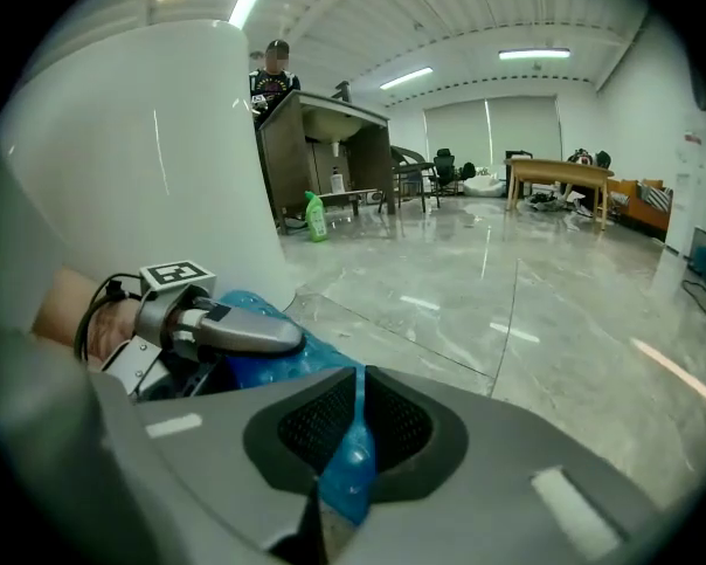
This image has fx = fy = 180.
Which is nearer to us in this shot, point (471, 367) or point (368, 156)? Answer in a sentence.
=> Point (471, 367) is closer to the camera.
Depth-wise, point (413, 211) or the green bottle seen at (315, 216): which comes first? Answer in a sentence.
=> Pretty sure it's the green bottle seen at (315, 216).
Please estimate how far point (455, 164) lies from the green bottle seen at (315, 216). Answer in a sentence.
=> They're about 4807mm apart.
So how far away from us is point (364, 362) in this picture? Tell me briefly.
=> 202mm.
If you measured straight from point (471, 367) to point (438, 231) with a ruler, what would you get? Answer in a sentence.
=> They're about 681mm apart.
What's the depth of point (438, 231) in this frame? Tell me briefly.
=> Roughly 715mm.
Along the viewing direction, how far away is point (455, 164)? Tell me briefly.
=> 3668mm from the camera.
